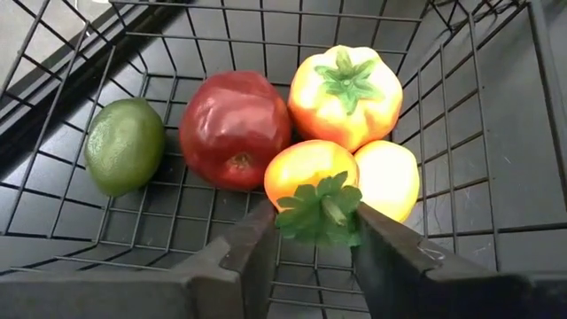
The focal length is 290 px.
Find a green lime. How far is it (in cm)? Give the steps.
Position in the image: (126, 144)
Edges: (103, 108), (146, 183)
Size in pixels = √((146 - 103)² + (183 - 108)²) = 86 px
True size ≈ 6.1 cm
Distance = focal length × true size / size in pixels = 290 × 6.1 / 86 = 20.6 cm
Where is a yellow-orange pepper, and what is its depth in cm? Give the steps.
Position in the image: (348, 84)
Edges: (295, 121), (393, 74)
Size in pixels = √((393 - 295)² + (121 - 74)²) = 109 px
True size ≈ 7.3 cm
Distance = focal length × true size / size in pixels = 290 × 7.3 / 109 = 19.4 cm
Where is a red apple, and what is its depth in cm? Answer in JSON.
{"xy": [232, 128], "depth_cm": 17.1}
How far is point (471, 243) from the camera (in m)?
0.215
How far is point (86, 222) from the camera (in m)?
0.229
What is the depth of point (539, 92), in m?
0.251
